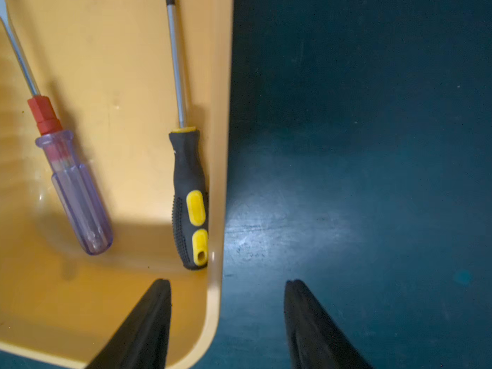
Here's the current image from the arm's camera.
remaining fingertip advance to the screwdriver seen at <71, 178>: 7.1 cm.
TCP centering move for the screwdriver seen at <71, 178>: Left by 9.7 cm, up by 0.9 cm.
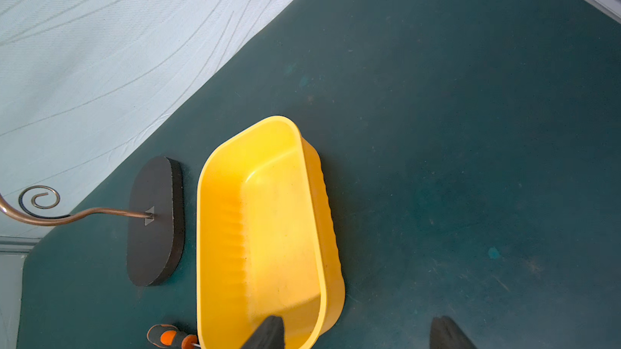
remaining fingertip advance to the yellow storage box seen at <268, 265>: 19.8 cm.
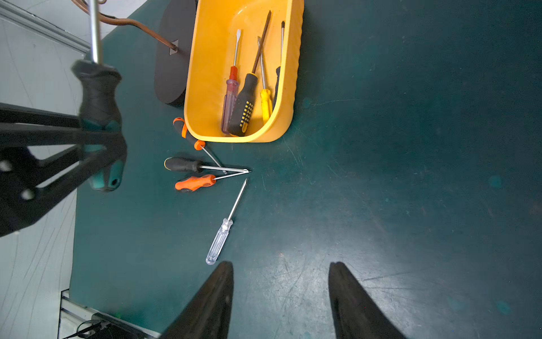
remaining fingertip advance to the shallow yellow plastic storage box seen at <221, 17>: 32.7 cm.
